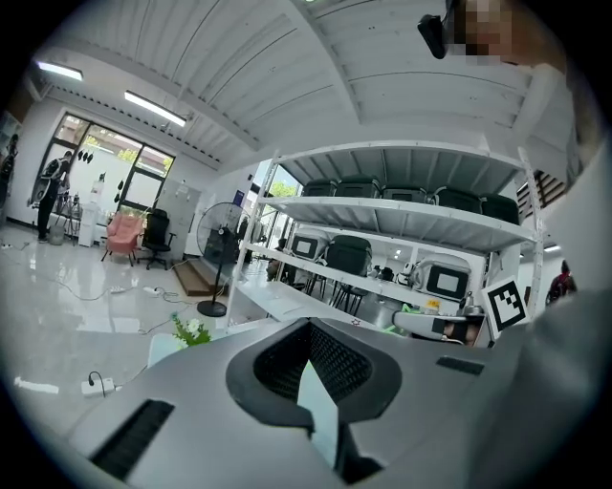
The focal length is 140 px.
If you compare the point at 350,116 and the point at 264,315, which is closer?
the point at 350,116

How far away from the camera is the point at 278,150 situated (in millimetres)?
1278

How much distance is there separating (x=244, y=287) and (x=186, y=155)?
12.844ft

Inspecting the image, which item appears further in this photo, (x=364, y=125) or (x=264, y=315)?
(x=264, y=315)

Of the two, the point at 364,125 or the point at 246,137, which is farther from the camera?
the point at 246,137

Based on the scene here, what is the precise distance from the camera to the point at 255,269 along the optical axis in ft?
13.842

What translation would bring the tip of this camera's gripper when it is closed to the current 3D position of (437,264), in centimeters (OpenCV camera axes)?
(70.1, 5.1, 51.2)

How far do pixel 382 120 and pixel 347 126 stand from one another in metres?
0.420

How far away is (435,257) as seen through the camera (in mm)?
641

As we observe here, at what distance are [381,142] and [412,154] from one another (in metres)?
0.224

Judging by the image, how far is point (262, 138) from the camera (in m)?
2.213

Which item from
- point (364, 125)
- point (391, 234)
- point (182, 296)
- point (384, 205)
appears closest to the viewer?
point (384, 205)

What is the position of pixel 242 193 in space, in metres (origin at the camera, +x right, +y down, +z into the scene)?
(-2.032, -1.642, 4.232)

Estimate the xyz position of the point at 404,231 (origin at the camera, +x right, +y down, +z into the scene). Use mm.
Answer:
(755, -103, 994)

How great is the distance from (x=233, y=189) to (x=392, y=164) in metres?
4.331

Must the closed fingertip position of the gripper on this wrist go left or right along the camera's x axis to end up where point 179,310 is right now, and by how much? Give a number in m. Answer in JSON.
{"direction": "left", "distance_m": 1.560}

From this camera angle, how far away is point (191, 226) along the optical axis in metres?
2.988

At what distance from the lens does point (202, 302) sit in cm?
168.9

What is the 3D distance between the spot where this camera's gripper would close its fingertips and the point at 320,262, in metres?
0.883

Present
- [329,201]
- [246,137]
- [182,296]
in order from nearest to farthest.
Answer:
[329,201]
[182,296]
[246,137]

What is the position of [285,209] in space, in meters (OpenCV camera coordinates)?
(-0.202, -0.341, 1.361)

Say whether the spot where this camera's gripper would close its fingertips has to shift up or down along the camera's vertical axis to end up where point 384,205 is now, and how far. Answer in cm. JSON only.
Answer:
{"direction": "up", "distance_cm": 25.4}

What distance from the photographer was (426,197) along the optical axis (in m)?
0.681

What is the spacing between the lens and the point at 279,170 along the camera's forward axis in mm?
5011

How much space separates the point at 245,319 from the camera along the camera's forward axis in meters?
1.796

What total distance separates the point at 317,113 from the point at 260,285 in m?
2.240

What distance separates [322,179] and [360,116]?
1.142 m
